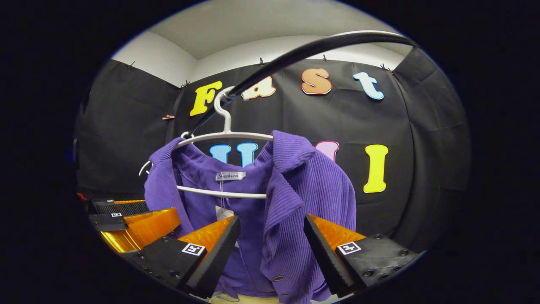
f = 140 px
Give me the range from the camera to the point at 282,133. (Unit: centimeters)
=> 19
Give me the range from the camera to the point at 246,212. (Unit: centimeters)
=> 19
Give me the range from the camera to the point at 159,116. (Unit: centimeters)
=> 76
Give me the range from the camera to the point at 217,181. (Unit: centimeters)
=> 21
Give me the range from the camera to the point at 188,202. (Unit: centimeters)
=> 21
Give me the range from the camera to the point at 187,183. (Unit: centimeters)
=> 21
